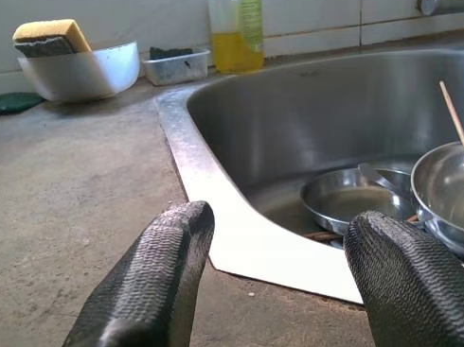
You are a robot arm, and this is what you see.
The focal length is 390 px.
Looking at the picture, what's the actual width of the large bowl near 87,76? About 2.1 inches.
